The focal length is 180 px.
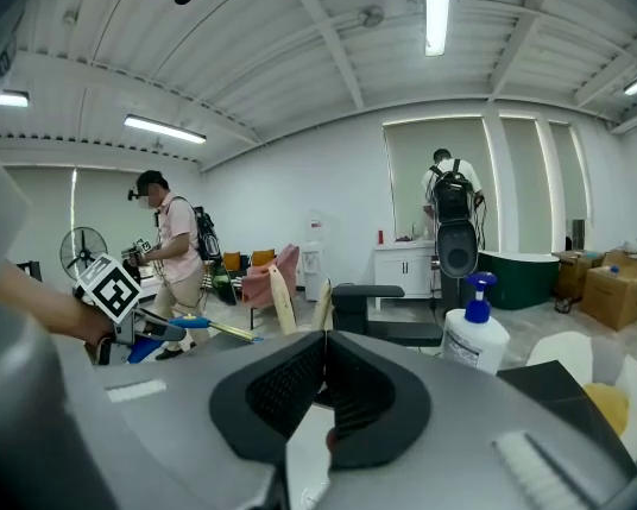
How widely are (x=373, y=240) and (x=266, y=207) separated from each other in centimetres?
192.6

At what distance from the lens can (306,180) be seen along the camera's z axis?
2.713 meters

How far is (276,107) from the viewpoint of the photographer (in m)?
2.090

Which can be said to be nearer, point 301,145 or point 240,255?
point 301,145

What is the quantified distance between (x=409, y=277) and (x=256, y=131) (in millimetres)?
3294

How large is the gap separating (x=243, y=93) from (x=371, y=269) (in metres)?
2.926

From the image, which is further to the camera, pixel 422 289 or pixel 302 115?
pixel 302 115

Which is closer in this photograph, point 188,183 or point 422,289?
point 422,289

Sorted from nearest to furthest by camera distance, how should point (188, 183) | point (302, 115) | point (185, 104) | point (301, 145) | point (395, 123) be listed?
point (185, 104) < point (395, 123) < point (302, 115) < point (301, 145) < point (188, 183)

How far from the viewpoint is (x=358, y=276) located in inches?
101.83

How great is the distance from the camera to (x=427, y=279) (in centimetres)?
179.6

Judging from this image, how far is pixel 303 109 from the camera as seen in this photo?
220.8 centimetres

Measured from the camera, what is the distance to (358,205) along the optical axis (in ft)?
8.049

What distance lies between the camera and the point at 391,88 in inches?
67.42

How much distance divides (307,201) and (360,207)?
854 millimetres

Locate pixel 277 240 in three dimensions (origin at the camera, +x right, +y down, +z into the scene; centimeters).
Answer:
(-71.2, -24.4, 307.1)

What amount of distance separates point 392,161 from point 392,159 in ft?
0.059

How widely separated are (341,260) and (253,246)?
1.716 meters

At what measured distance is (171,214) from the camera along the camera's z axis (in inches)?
38.53

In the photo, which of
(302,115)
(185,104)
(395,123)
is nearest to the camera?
(185,104)

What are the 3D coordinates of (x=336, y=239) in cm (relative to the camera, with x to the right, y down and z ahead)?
(27.2, -22.9, 264.6)

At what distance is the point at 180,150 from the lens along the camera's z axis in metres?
2.732

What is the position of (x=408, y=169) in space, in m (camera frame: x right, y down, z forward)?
(1.229, -1.169, 2.142)
